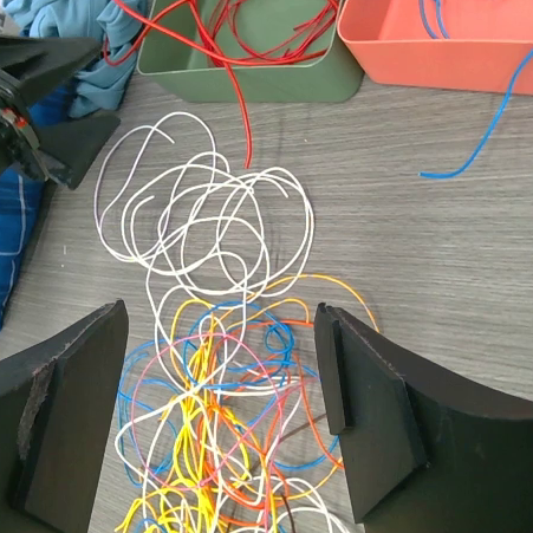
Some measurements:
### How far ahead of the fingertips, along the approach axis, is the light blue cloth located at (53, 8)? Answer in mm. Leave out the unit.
406

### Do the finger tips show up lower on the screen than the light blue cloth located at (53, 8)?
yes

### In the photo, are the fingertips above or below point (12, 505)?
above

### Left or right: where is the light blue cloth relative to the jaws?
left

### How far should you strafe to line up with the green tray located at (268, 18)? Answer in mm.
right: 35

